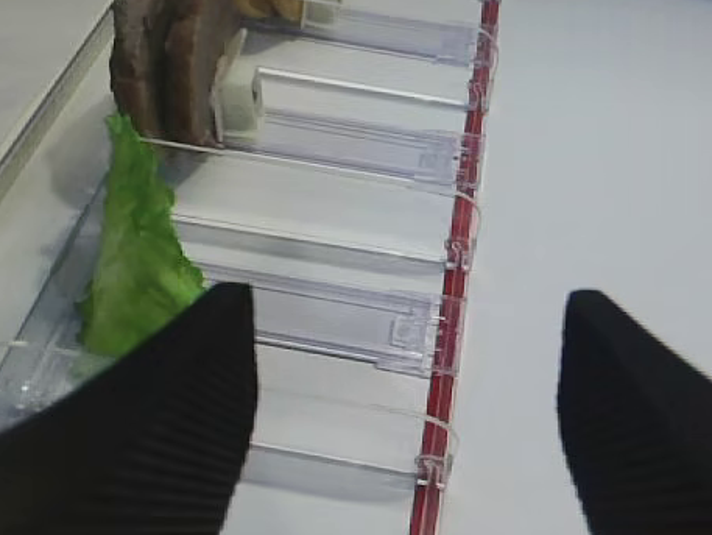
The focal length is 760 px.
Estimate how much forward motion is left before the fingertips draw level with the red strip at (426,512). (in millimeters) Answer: 126
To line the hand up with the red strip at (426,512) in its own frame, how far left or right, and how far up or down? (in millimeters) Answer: 4 to the right, 169 down
